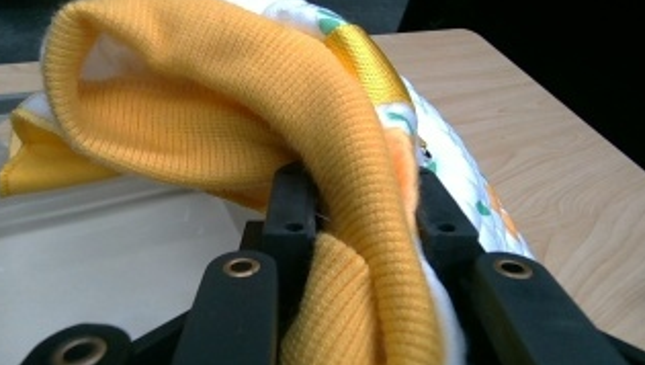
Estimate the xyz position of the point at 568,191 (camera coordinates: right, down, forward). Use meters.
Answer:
(0.253, 0.009, 0.466)

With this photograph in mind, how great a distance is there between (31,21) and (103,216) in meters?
1.472

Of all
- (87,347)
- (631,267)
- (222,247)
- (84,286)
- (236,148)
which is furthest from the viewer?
(631,267)

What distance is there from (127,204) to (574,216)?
40.6cm

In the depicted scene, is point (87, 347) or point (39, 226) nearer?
point (87, 347)

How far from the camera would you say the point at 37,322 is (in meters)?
0.244

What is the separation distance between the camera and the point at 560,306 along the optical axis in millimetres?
63

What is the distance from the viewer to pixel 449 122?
0.493 m

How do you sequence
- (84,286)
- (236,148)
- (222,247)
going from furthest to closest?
(222,247) > (84,286) > (236,148)

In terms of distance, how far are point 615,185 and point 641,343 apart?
0.653ft

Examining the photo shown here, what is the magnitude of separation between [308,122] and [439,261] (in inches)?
1.39

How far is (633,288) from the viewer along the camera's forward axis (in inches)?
15.66

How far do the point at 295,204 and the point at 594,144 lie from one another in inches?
22.48

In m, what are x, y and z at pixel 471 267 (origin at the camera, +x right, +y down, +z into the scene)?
(0.025, 0.014, 0.075)

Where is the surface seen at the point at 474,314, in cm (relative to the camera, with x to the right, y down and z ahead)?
(2.5, 2.2, 7.5)

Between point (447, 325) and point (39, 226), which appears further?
point (39, 226)

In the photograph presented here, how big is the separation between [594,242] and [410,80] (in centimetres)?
25.5

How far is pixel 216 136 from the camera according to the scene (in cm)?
10.1

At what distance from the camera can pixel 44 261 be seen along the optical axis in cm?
26.6

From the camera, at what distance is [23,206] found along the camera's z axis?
0.283 m

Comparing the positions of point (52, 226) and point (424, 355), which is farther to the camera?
point (52, 226)

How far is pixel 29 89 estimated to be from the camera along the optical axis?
0.350 m

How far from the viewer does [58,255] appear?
0.272 m
